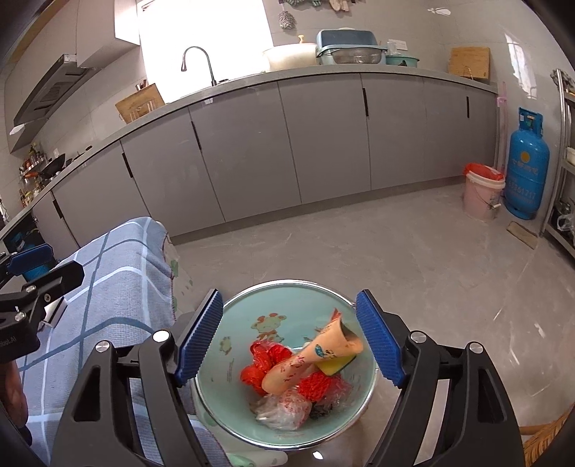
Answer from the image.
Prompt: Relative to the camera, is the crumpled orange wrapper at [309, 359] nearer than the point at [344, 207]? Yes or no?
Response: yes

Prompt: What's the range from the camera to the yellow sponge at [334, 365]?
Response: ~26.8 cm

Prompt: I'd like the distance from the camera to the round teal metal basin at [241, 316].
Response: ~30.5 cm

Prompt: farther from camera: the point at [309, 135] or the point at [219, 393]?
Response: the point at [309, 135]

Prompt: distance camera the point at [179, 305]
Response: ~45.5 cm

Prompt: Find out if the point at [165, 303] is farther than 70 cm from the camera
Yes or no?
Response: no

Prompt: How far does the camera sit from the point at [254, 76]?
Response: ~78.4 cm

